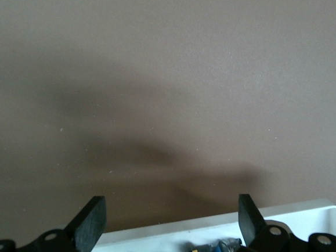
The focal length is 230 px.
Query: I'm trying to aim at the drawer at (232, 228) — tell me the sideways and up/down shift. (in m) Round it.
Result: right by 0.04, down by 0.02
